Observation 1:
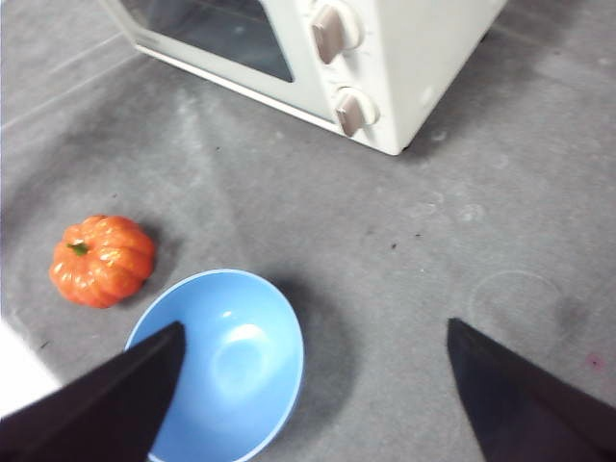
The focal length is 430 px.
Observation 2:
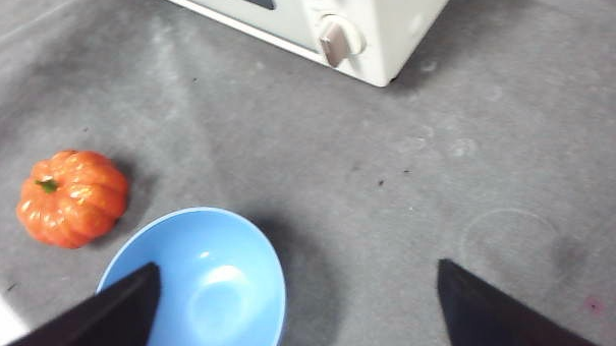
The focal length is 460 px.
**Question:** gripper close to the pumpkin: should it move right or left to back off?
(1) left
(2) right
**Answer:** 2

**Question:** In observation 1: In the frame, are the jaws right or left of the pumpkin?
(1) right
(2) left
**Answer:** 1

